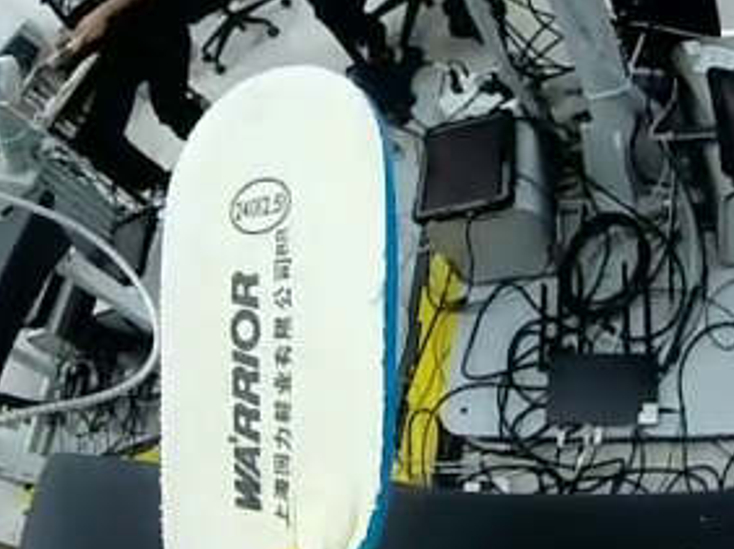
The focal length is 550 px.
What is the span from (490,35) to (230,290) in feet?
2.986

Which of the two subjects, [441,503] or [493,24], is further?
[493,24]

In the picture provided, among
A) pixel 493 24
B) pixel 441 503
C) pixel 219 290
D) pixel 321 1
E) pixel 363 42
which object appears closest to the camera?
pixel 219 290

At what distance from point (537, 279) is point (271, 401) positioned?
1.040 m

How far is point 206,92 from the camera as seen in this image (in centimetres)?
300.1

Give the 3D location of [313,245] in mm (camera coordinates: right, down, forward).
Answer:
(-11, -6, 118)

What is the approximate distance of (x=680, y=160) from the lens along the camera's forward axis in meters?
0.955

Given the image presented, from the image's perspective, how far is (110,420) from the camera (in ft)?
5.582

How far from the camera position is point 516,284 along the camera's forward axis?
43.97 inches

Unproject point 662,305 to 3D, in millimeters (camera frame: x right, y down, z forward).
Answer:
(550, 40, 919)

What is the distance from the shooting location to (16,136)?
1.405 metres

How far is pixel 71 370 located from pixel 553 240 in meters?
1.780

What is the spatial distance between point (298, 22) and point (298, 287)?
3.200 m

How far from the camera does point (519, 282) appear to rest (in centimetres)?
111.4

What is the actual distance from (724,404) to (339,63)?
2.078 meters

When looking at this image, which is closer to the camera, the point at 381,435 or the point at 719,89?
the point at 381,435

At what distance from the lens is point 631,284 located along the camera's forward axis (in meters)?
0.954

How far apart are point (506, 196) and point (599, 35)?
330mm

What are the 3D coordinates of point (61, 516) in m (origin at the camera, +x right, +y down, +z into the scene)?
(-0.311, 0.238, 0.456)

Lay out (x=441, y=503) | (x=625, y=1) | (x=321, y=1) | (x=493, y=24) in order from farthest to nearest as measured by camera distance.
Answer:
(x=321, y=1), (x=625, y=1), (x=493, y=24), (x=441, y=503)

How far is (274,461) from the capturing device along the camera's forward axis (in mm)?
114

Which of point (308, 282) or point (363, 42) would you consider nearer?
point (308, 282)

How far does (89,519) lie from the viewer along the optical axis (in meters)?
0.430
